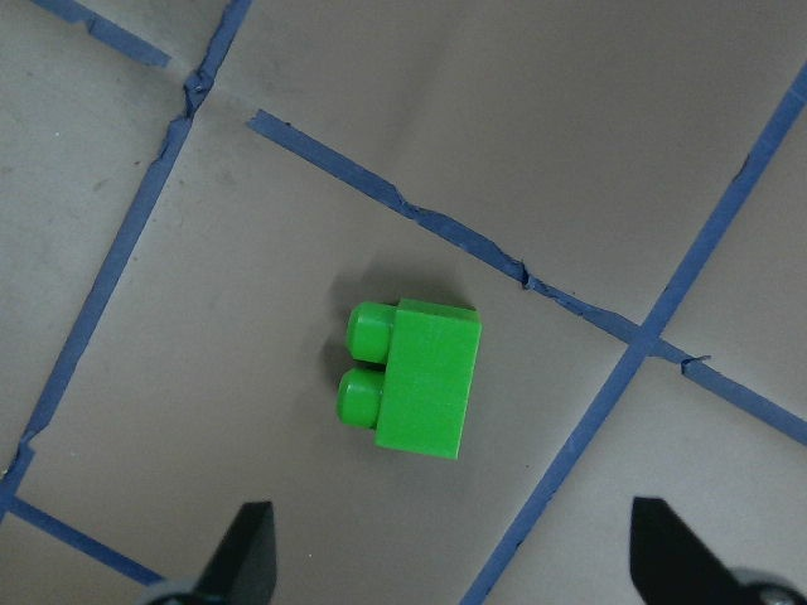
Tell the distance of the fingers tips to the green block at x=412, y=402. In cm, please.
9.5 centimetres.

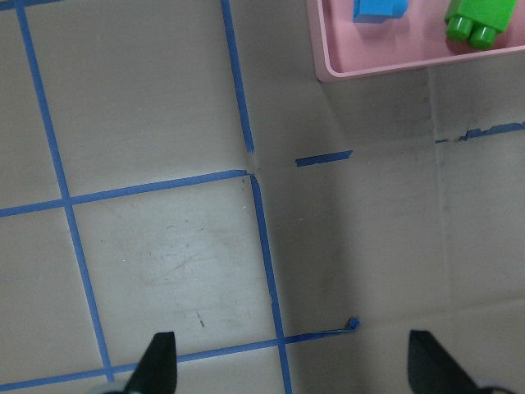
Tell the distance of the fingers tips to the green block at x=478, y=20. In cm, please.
44.6 centimetres.

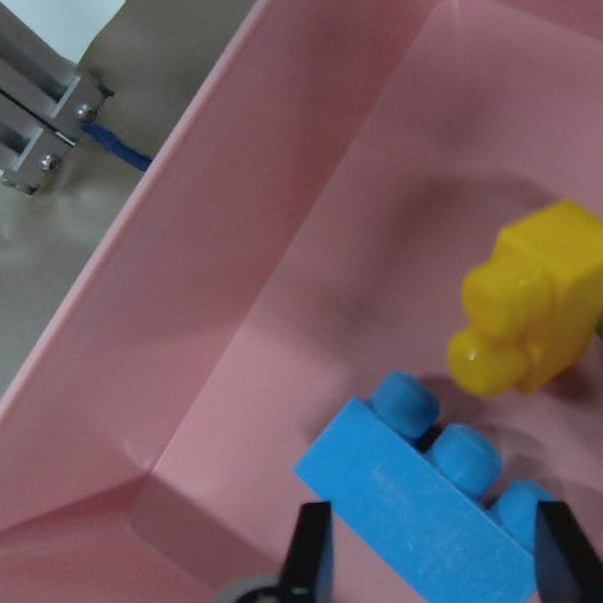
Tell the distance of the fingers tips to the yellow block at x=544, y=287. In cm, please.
9.0 centimetres.

